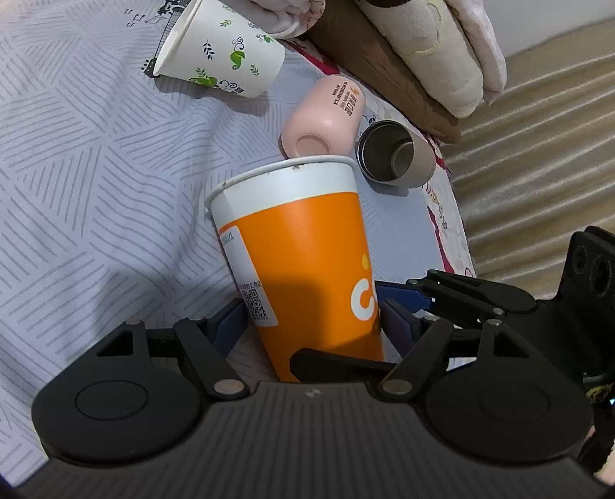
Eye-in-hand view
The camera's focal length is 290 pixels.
excess range of the spot at [423, 80] relative to the spot at [424, 244] = 12 cm
the spot at [313, 370] camera range = 11 cm
dist the spot at [423, 80] to the spot at [482, 116] = 75 cm
the spot at [185, 90] depth from viewpoint = 17 cm
the spot at [445, 123] z distance from camera = 69 cm
distance from camera to the spot at [404, 160] = 31 cm
the spot at [482, 116] distance to camera = 104 cm
